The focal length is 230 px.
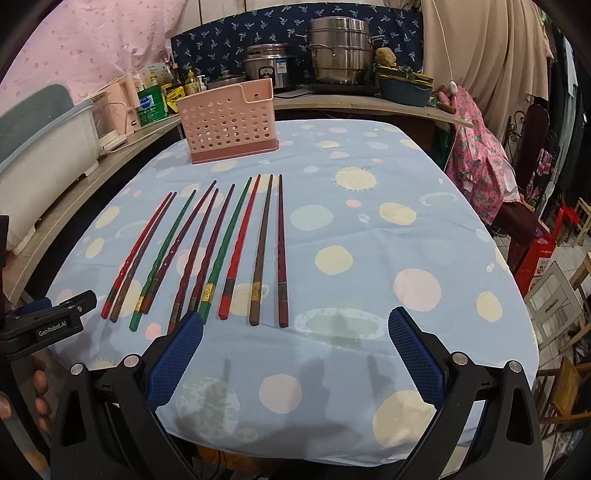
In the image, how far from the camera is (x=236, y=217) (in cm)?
27.4

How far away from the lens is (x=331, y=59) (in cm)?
66.4

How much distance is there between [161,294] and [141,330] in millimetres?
45

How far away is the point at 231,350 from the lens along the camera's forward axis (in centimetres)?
16.0

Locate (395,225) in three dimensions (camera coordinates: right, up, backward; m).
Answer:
(0.111, 0.026, -0.242)

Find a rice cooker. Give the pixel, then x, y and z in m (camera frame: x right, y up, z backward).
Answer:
(269, 67), at (-0.122, 0.789, -0.764)

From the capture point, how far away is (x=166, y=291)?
0.203 m

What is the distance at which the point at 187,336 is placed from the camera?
91 mm

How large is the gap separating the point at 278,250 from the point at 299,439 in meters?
0.173

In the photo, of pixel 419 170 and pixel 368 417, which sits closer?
pixel 368 417

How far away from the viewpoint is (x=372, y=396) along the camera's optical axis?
0.414 feet

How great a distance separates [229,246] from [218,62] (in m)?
1.345

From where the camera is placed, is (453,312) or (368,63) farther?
(368,63)

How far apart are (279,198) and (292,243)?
0.273ft

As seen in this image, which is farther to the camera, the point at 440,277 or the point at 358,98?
the point at 358,98

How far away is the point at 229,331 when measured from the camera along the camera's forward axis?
17.2 cm

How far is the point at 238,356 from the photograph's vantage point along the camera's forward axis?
15.6 cm

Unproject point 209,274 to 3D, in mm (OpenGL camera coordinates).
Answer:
(-87, -27, -217)
